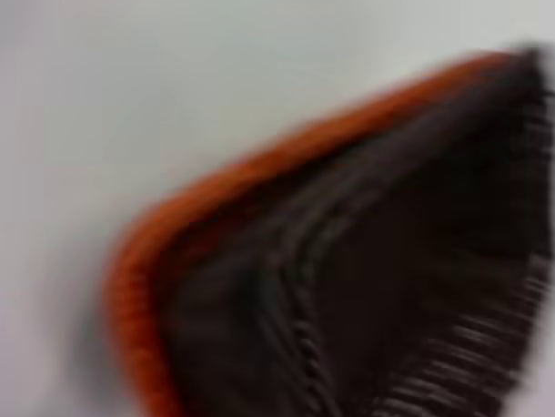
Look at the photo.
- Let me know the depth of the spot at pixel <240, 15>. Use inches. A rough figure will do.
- 11 in
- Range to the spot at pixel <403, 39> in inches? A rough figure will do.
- 14 in
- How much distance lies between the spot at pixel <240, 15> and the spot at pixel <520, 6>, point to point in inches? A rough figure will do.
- 9 in
